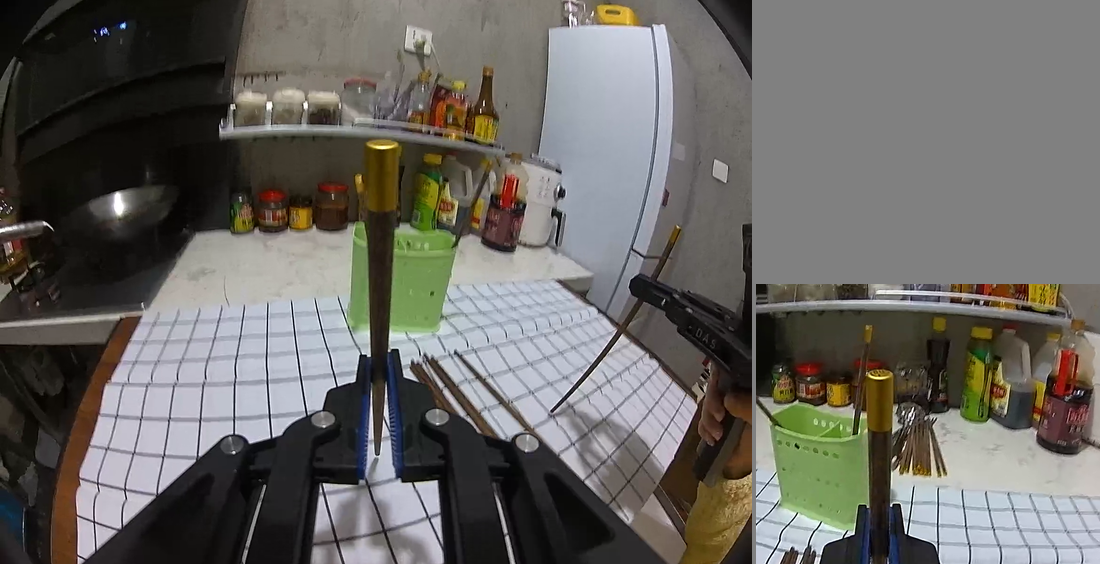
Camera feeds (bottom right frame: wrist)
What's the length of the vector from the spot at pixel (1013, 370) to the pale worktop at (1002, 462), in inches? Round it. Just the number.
10

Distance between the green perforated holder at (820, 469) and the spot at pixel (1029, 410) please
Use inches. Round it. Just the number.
23

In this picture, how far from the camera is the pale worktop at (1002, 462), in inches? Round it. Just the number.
24

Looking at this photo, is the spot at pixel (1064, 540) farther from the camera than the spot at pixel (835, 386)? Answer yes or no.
No

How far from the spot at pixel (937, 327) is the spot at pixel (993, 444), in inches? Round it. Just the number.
13

